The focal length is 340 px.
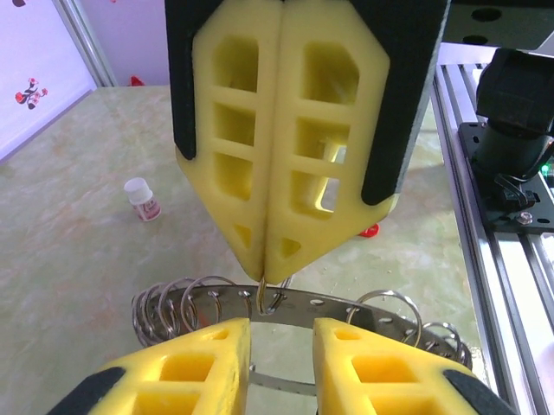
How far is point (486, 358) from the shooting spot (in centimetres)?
26.8

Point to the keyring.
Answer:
(363, 309)

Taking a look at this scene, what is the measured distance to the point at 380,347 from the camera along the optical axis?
0.073 meters

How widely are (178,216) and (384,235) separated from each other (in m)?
0.248

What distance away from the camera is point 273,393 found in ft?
0.876

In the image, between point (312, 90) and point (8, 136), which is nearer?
point (312, 90)

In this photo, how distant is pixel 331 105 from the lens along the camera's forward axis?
0.203 feet

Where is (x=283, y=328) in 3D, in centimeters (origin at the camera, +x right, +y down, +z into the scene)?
(0.6, 10.9, 30.4)

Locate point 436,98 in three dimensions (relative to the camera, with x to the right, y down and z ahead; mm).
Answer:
(264, -179, 559)

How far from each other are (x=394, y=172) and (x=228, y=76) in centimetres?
4.0

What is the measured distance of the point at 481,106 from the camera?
13.63 inches

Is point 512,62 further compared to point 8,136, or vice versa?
point 8,136

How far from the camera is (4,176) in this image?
548 millimetres

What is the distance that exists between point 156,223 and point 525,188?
433mm

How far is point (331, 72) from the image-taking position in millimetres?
67

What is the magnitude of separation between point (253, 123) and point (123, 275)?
1.141 ft

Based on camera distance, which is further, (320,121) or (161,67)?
(161,67)

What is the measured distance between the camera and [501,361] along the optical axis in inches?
10.43
